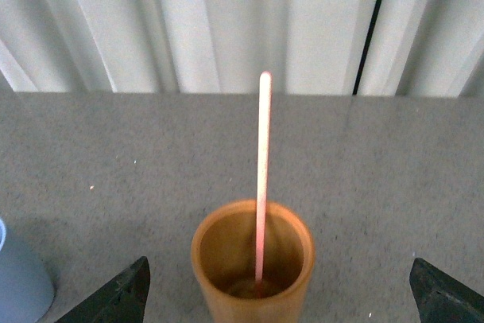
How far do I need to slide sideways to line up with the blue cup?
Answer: 20.5 cm to the left
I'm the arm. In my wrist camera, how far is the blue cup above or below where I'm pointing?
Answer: 13.4 cm down
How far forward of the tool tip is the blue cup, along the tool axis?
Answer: 12.0 cm
